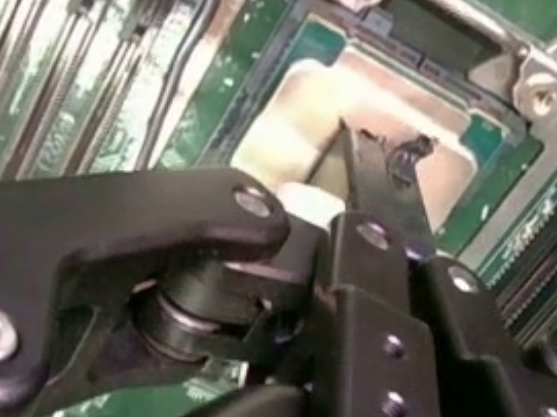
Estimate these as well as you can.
Question: how far away is pixel 453,385 from the camera in this shot
Report lengths in inches. Digits only.
Answer: 4.1

Question: How far is it from pixel 282,397 over to pixel 11,409 (inches)? Digits only.
Answer: 1.1

Question: Say which is more distant from the camera: pixel 432,407 or pixel 403,212.
Answer: pixel 403,212

Question: Please verify whether the lens is less than 10in from the chip near 307,116. Yes or no?
Answer: yes

